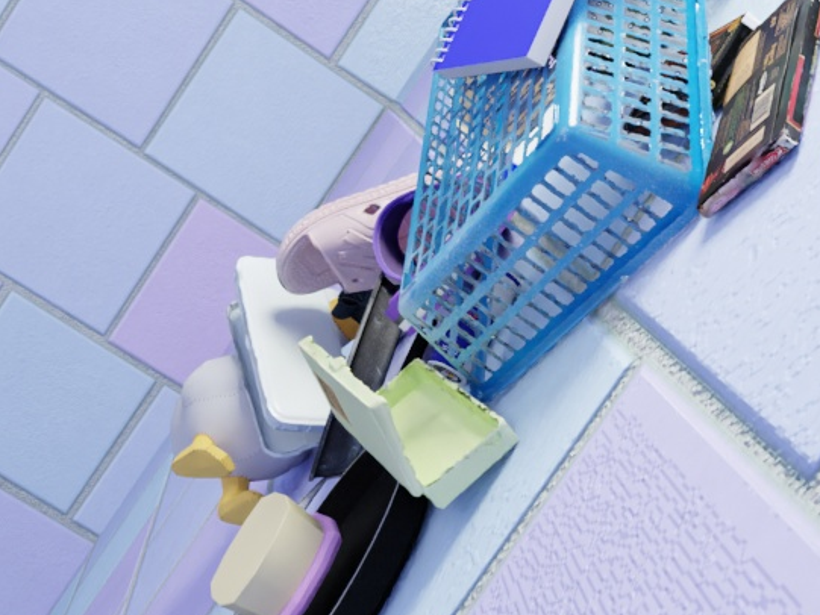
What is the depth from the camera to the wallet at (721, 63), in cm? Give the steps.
Opposite edges: (751, 22), (640, 135)
Actual span across the line of sight ≈ 10.5 cm
Span in pixels = sqrt((751 - 640)^2 + (135 - 22)^2) = 158 px
Focal length ≈ 1390 px
Depth = focal length * actual span / span in pixels = 1390 * 10.5 / 158 = 92.4 cm
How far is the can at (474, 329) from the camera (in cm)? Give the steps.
Opposite edges: (507, 273), (478, 383)
Actual span across the line of sight ≈ 8.5 cm
Span in pixels = sqrt((507 - 478)^2 + (383 - 273)^2) = 114 px
Depth = focal length * actual span / span in pixels = 1390 * 8.5 / 114 = 103.6 cm
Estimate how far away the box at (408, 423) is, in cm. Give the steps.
Opposite edges: (307, 337), (466, 489)
Actual span across the line of sight ≈ 14.3 cm
Span in pixels = sqrt((466 - 307)^2 + (489 - 337)^2) = 220 px
Depth = focal length * actual span / span in pixels = 1390 * 14.3 / 220 = 90.3 cm
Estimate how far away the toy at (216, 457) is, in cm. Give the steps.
Opposite edges: (183, 477), (364, 296)
Actual span across the line of sight ≈ 26.3 cm
Span in pixels = sqrt((364 - 183)^2 + (477 - 296)^2) = 256 px
Depth = focal length * actual span / span in pixels = 1390 * 26.3 / 256 = 142.8 cm
